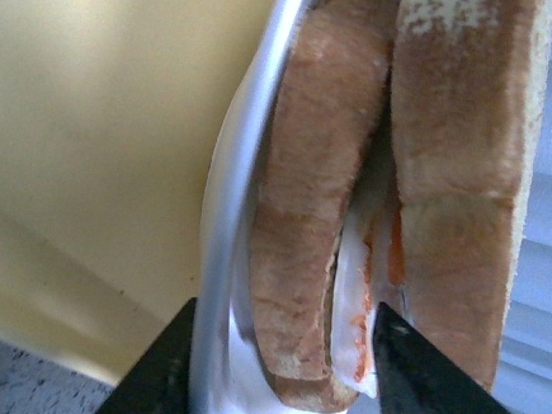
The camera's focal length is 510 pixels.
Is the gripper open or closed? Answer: The gripper is open.
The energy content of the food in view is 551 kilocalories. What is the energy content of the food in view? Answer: The energy content of the food is 551 kilocalories.
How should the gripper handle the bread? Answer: It should grasp the bread gently, with light pressure, so that it is not crushed or torn.
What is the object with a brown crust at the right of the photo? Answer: It is a piece of sliced bread.
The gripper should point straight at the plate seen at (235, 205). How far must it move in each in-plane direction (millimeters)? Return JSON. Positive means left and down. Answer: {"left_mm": 9, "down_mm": -34}
